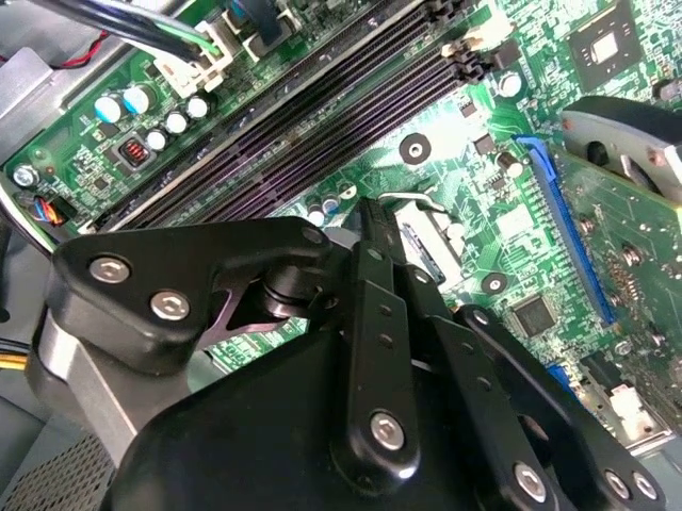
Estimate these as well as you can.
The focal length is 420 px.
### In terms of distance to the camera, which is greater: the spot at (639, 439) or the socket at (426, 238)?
The spot at (639, 439).

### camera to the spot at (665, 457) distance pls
18.2 centimeters.

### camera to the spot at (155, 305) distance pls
7.0 centimeters.

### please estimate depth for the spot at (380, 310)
9.4 centimeters.

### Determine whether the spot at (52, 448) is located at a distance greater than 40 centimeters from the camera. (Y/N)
N.

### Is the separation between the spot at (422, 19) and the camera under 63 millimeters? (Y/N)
N.

